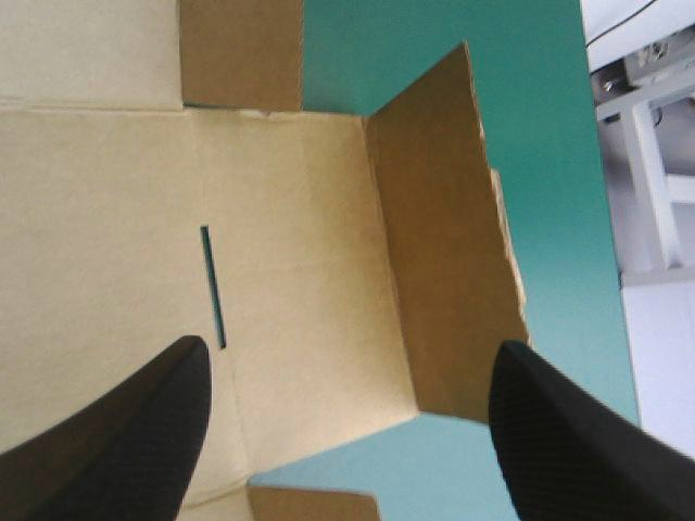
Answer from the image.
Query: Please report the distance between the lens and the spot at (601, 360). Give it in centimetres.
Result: 40.2 cm
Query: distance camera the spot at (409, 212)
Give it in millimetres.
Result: 300 mm
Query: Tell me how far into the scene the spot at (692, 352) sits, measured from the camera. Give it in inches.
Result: 67.8 in
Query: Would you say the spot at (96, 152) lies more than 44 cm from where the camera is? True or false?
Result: false
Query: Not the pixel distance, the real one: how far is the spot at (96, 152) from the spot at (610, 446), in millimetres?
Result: 230 mm
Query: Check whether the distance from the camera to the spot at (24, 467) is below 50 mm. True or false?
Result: false
